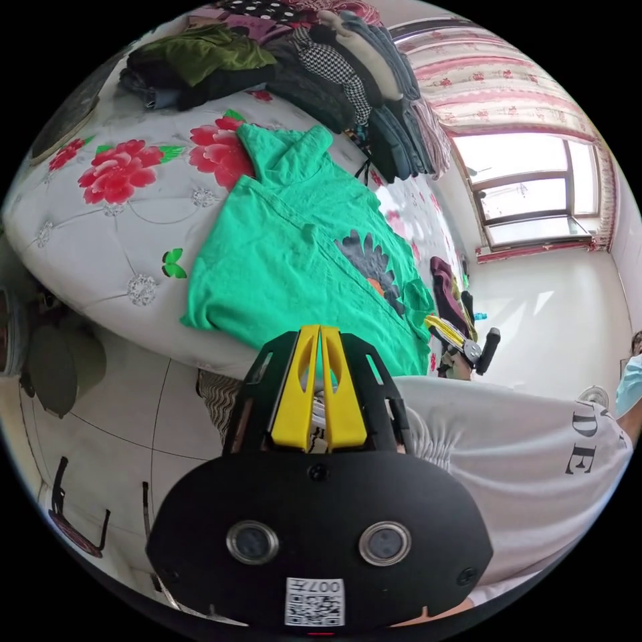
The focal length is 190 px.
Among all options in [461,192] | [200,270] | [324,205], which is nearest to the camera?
[200,270]

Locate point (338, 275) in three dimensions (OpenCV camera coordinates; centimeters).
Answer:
(3.1, -9.8, 35.2)

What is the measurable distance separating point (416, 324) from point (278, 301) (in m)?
0.505

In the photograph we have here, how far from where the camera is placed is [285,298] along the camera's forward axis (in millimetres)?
240

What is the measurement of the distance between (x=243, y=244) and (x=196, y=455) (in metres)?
1.158

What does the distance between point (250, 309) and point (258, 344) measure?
0.140ft

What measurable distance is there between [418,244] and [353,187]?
50.3 cm

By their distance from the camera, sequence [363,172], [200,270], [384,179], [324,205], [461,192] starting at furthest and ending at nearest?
1. [461,192]
2. [384,179]
3. [363,172]
4. [324,205]
5. [200,270]

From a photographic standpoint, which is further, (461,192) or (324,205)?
(461,192)

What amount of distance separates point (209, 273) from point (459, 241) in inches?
114.01

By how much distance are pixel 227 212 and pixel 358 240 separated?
30.0 cm

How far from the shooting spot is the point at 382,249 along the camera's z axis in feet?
1.562

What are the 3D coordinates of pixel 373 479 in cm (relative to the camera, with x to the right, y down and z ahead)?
(1.5, 4.6, 4.4)

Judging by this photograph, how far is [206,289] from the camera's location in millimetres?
158

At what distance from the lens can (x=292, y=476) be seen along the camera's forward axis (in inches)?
1.76

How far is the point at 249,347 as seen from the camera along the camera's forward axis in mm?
231

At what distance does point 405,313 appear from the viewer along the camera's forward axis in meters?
0.542

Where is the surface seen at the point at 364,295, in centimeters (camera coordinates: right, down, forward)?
(9.1, -6.7, 40.1)

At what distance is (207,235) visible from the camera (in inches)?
7.77

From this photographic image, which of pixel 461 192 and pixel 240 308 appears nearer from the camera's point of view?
pixel 240 308

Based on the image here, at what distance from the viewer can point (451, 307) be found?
0.832m

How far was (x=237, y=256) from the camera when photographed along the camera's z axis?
0.619 ft

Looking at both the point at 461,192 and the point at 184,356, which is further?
the point at 461,192
